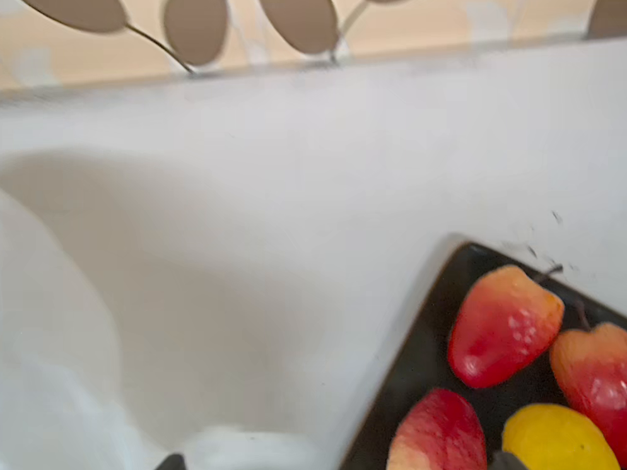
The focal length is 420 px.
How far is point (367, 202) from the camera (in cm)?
36.0
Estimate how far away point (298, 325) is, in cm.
31.4
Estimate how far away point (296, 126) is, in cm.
40.8
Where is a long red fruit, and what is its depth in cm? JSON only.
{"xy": [436, 452], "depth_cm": 22.0}
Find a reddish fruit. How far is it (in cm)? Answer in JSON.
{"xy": [508, 320], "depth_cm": 25.1}
